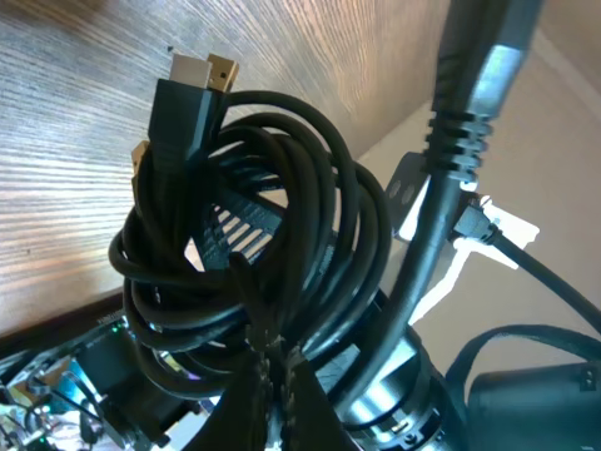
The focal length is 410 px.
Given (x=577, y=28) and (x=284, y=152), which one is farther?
(x=577, y=28)

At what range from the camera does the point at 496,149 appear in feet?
2.698

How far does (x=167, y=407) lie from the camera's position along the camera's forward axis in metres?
0.410

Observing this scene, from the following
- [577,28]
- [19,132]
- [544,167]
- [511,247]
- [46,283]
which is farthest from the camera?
[544,167]

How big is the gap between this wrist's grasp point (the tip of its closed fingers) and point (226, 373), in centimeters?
4.7

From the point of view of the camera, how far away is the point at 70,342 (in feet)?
1.282

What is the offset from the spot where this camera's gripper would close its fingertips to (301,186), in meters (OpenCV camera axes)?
(0.006, -0.047, 0.036)

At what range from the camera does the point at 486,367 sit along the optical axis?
2.822 ft

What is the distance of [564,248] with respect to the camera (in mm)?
812

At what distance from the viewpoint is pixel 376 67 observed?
0.399 meters

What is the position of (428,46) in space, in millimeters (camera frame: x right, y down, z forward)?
(147, -205, 472)

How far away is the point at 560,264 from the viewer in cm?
81.6

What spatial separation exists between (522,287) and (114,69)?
2.850ft

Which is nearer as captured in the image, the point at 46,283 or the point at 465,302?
the point at 46,283

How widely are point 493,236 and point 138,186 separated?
5.72 inches

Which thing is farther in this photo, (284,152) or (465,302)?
(465,302)

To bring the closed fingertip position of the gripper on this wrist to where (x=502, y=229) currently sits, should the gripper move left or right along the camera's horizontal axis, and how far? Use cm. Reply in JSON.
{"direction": "right", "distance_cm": 9.3}

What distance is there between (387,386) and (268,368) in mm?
98

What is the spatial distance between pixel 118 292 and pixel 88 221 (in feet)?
0.804

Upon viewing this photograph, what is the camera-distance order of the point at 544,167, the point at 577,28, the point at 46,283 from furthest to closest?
the point at 544,167 > the point at 577,28 > the point at 46,283

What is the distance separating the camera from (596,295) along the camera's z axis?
80.9cm

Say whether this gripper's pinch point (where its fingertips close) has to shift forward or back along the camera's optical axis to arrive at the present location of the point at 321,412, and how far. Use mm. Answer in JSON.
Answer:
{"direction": "back", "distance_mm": 30}

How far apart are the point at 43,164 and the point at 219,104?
0.317 ft

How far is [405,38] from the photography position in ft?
1.255

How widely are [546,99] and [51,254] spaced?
2.859 ft

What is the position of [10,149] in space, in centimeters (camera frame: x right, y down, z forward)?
(-11.8, -3.1, 15.9)

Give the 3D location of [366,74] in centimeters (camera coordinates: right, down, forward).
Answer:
(6.3, -14.7, 39.8)
